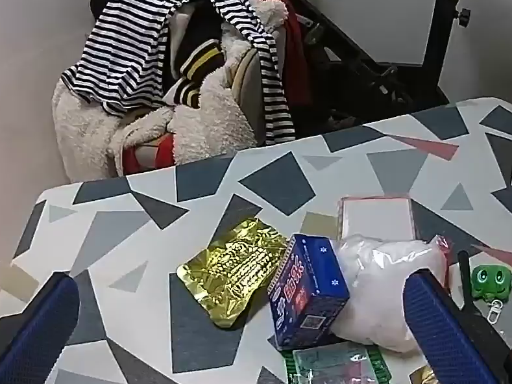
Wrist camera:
Give your best guess for how wide the gold foil wrapper at pixel (238, 264) is. (Unit: millimetres) Leave out the unit.

126

the gold foil wrapper at pixel (238, 264) vs the white plastic bag at pixel (375, 267), which is further away

gold foil wrapper

What's the 3D distance the gold foil wrapper at pixel (238, 264) to the white plastic bag at pixel (375, 267)? (Unit: millimetres) Leave out the unit.

172

